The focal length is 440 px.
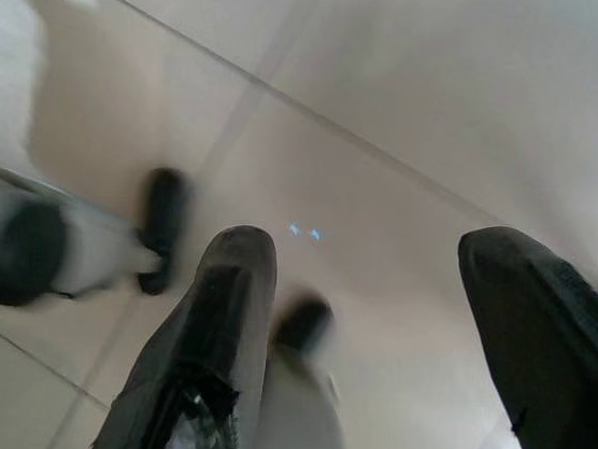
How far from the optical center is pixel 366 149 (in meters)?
0.594

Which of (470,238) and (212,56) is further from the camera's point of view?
(212,56)

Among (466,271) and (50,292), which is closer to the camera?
(466,271)

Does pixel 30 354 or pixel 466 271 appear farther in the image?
pixel 30 354

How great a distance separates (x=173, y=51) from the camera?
0.599 m

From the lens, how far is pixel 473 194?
0.587m

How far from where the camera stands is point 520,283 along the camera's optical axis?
72 millimetres

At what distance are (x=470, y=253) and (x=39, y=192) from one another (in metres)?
0.313

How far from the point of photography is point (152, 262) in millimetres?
596

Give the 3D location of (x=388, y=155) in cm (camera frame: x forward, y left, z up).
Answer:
(59.3, -12.4, 9.6)

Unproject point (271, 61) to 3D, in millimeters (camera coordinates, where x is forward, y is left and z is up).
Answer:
(585, 38, 223)

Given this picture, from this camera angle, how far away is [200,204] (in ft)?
2.052

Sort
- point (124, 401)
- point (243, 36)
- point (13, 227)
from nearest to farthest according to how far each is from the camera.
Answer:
point (124, 401), point (13, 227), point (243, 36)

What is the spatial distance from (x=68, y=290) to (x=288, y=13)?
1.462 feet

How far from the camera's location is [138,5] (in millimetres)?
595

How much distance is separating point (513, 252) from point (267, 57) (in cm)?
56.3

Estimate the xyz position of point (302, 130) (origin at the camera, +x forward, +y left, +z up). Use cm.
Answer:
(59.8, -0.5, 13.1)

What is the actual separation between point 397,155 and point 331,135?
95 millimetres

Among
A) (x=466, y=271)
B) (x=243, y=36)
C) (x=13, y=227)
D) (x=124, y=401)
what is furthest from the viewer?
(x=243, y=36)

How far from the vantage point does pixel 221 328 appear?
6.2 cm

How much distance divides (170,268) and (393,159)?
1.179 feet

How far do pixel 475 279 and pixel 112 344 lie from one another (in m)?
0.708

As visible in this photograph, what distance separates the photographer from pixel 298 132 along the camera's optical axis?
23.59 inches
